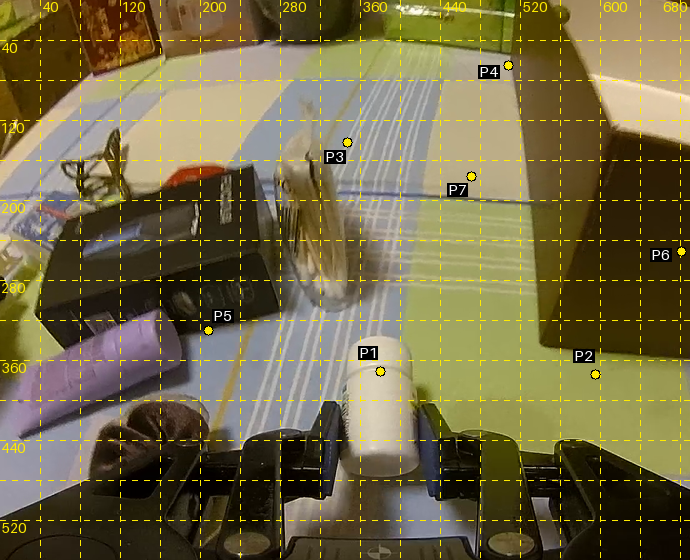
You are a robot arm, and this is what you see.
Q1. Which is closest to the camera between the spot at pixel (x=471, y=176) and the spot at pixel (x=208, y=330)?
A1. The spot at pixel (x=208, y=330).

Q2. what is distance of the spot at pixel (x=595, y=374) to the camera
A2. 18.5 cm.

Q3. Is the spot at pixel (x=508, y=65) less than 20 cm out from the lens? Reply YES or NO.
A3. NO.

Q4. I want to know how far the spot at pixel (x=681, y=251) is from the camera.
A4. 13.3 cm.

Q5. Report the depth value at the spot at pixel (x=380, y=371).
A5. 14.0 cm.

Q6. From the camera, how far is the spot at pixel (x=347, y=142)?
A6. 33.0 cm.

